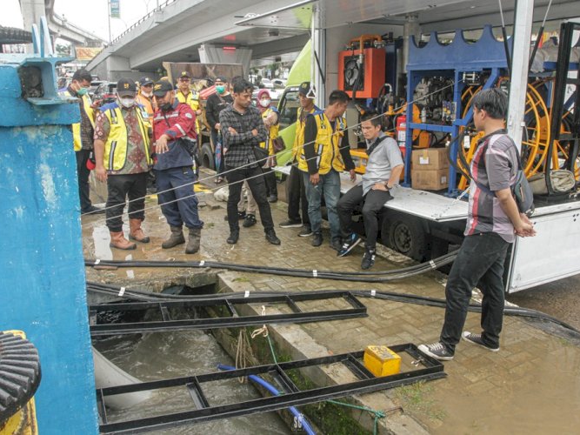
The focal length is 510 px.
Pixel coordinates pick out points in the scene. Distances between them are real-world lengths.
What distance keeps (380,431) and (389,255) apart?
307 centimetres

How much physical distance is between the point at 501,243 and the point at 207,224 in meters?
4.57

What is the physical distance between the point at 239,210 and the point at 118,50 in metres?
35.8

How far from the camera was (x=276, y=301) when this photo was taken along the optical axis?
4.57m

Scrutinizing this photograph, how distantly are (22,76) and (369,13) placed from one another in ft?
17.8

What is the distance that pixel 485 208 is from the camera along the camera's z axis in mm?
3473

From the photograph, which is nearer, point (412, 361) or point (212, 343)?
point (412, 361)

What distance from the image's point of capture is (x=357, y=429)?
320 cm

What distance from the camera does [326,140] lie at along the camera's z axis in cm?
592

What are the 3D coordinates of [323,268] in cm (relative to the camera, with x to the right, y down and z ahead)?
(36, 56, 556)

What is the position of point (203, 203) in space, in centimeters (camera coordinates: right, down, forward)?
(-142, -24, 837)

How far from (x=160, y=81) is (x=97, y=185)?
595 centimetres

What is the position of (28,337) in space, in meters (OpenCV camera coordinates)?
(-0.97, 0.45, 1.89)

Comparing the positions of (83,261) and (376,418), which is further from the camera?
(376,418)

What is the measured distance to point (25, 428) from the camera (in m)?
1.26

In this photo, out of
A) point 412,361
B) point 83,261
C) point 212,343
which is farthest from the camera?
point 212,343

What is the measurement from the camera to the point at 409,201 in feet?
18.6

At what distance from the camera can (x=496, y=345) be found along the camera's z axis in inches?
151

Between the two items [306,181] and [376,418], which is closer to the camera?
[376,418]

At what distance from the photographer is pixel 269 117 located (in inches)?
299

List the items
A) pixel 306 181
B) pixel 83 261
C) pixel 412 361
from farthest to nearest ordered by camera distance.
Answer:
pixel 306 181 > pixel 412 361 > pixel 83 261

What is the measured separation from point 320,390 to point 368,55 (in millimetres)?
5328

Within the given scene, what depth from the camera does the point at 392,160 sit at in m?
5.46
